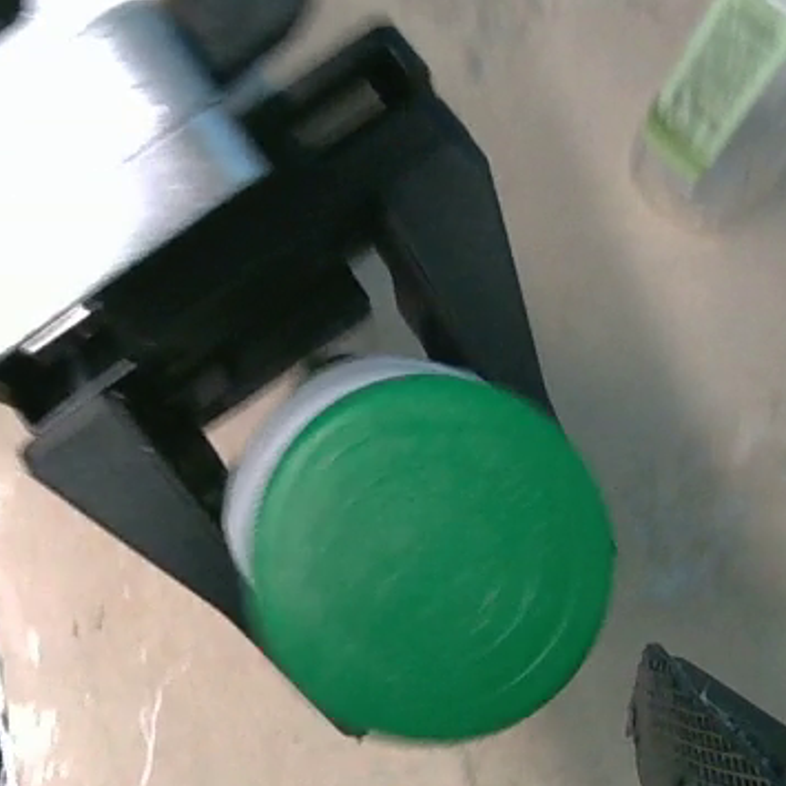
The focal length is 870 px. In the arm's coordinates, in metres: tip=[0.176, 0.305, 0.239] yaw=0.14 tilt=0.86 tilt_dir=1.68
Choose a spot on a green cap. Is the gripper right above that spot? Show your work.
Green cap: pixel (426, 559)
Spot straight below the gripper: (312, 706)
Offset right in the picture ≈ 0.011 m
Offset up in the picture ≈ 0.015 m
Picture right, in the arm's axes = (cos(yaw), sin(yaw)) = (cos(0.14), sin(0.14)) = (0.990, 0.140)
Picture up, in the arm's axes = (-sin(yaw), cos(yaw)) = (-0.140, 0.990)
Move = offset right × picture right + offset up × picture up = 0.011 × (0.990, 0.140) + 0.015 × (-0.140, 0.990) = (0.009, 0.016) m
Target = tip + move = (0.176, 0.305) + (0.009, 0.016) = (0.185, 0.321) m
Distance to move = √(0.009² + 0.016²) = 0.018 m
Lined up (within 0.02 m)? 0.018 < 0.02, so yes
